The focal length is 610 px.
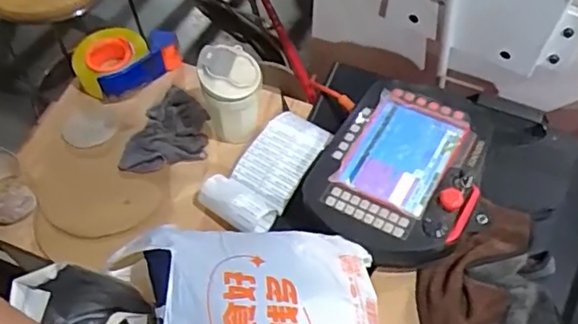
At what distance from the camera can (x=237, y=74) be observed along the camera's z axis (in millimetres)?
858

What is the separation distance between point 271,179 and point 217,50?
20.4cm

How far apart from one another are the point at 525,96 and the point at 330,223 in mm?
543

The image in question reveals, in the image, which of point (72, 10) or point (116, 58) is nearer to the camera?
point (116, 58)

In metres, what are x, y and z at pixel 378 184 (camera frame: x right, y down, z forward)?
(0.124, 0.032, 0.839)

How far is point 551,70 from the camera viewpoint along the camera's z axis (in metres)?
1.062

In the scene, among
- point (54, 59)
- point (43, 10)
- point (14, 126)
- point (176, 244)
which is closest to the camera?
point (176, 244)

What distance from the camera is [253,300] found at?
0.673 m

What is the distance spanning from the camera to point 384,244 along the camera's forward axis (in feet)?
2.580

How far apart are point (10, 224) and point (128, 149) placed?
0.667 ft

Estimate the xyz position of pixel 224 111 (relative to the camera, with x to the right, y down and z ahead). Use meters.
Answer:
(-0.097, -0.076, 0.909)

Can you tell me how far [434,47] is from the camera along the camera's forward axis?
1.143 m

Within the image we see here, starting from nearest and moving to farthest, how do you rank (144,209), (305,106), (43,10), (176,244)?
(176,244)
(144,209)
(305,106)
(43,10)

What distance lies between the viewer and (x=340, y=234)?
79.9 cm

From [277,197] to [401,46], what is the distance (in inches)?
18.97

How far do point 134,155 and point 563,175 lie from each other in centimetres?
65.4

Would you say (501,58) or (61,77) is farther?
(61,77)

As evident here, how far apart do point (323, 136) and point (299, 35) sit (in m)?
0.973

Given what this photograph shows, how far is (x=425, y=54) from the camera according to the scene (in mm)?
1186

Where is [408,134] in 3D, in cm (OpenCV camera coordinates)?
(17.2, -4.0, 87.5)

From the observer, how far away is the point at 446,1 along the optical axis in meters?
1.005

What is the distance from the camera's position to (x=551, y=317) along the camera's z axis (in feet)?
2.658
